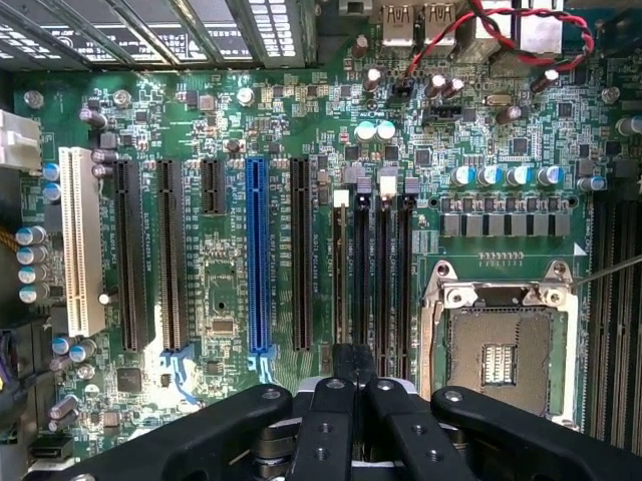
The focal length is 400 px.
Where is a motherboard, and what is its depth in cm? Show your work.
Position in the image: (242, 222)
Endpoints: (28, 254), (591, 221)
Span in the image = √((591 - 28)² + (254 - 221)²) = 564 px
True span ≈ 27.1 cm
Depth = focal length · true span / span in the image = 400 · 27.1 / 564 = 19.2 cm
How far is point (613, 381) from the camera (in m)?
0.20
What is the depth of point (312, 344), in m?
0.20
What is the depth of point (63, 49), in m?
0.17
